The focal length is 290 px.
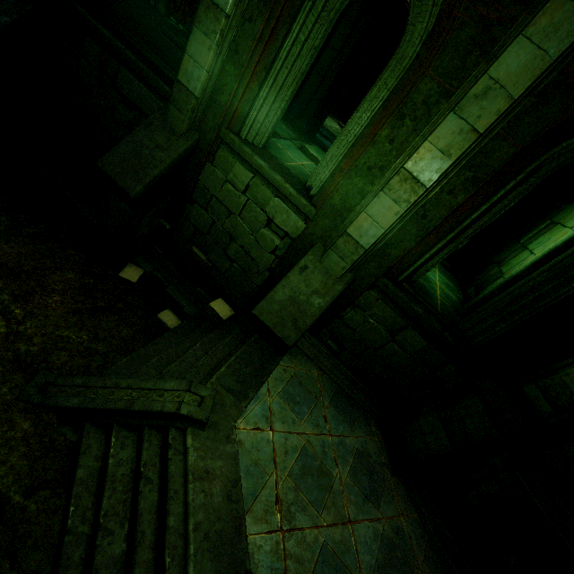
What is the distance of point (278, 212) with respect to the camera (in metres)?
5.47

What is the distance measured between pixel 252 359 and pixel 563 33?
5.74 meters

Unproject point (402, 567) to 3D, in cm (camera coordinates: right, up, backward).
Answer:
(170, -412, -422)

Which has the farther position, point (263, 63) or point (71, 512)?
point (263, 63)

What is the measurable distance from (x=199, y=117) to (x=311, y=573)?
718 cm

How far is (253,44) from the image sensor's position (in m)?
4.51

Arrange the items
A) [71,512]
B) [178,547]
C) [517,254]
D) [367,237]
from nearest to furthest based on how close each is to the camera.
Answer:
[178,547] → [71,512] → [367,237] → [517,254]

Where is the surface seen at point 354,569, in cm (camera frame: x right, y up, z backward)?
(91, -378, -384)

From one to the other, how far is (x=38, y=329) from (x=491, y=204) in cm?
738

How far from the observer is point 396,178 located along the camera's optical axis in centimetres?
421

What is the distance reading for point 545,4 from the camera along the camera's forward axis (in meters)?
3.06

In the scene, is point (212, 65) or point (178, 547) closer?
point (178, 547)

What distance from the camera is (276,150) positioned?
249 inches

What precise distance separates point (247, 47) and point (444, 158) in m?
3.52

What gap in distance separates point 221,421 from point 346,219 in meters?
3.74

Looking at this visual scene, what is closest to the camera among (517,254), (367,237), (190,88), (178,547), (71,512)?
(178,547)

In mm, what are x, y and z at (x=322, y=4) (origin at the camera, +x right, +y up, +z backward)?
(537, 4290, -4352)

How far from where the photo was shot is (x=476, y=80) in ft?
11.6

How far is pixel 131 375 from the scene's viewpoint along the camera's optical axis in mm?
4543

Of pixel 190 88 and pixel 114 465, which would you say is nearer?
pixel 114 465

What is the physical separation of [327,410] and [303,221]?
357 cm

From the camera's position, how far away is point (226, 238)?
6184 millimetres

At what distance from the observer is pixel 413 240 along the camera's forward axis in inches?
181
